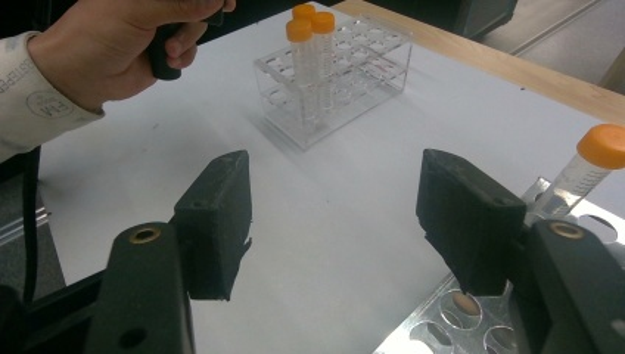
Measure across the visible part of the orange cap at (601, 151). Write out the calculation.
Real span ≈ 2.1 cm
Edges: (601, 124), (601, 167)
Span in the image = 167 − 124 = 43 px
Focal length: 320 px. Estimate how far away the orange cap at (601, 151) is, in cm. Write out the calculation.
Distance from the camera = focal length × real span / span in the image = 320 × 2.1 / 43 = 15.6 cm
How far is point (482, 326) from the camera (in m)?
0.15
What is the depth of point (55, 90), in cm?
23.7
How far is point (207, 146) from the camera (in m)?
0.35
